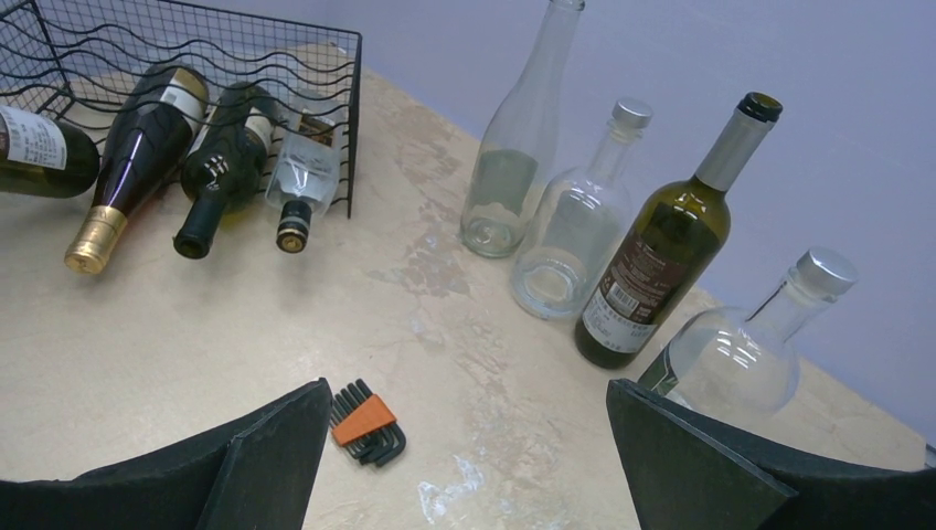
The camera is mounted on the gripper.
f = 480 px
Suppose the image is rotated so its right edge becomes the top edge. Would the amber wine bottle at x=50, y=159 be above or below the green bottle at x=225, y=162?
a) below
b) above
a
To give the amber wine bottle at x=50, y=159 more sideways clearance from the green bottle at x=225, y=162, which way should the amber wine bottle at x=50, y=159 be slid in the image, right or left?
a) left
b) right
a
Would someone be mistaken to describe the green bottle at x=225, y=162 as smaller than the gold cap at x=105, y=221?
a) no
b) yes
b
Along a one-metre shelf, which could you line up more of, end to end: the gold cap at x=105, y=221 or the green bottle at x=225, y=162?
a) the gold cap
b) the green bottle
a
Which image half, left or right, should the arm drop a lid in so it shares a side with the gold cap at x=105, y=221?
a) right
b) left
b
